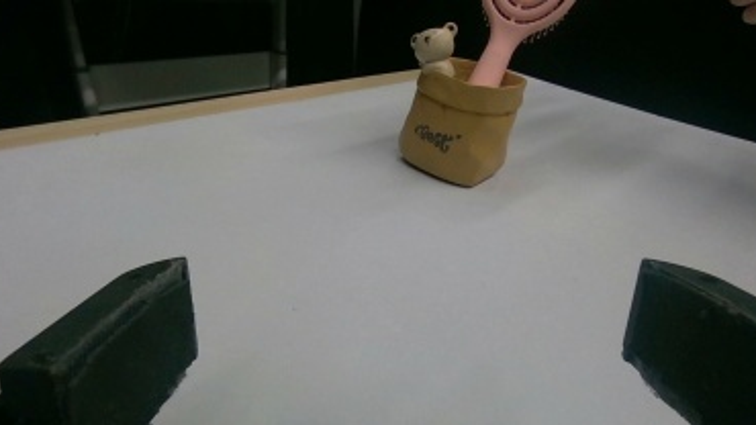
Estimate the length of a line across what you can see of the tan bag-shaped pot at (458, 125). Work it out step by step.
Actual size ≈ 7.2 cm
Edge pixels: (412, 107), (506, 134)
Size in the image = √((506 − 412)² + (134 − 107)²) = 98 px
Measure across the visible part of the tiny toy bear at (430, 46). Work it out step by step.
Actual size ≈ 2.9 cm
Edge pixels: (411, 45), (451, 49)
Size in the image = √((451 − 411)² + (49 − 45)²) = 40 px
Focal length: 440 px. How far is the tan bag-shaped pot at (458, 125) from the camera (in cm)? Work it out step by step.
Distance = focal length × actual size ÷ size in the image = 440 × 7.2 ÷ 98 = 32.3 cm
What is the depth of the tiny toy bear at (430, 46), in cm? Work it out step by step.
Distance = focal length × actual size ÷ size in the image = 440 × 2.9 ÷ 40 = 31.9 cm
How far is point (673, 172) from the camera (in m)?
0.42
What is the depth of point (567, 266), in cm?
26.5
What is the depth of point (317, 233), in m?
0.26
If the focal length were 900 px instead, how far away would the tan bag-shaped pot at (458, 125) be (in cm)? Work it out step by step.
Distance = focal length × actual size ÷ size in the image = 900 × 7.2 ÷ 98 = 66.1 cm
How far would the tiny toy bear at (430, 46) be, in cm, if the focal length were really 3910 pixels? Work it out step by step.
Distance = focal length × actual size ÷ size in the image = 3910 × 2.9 ÷ 40 = 283.5 cm
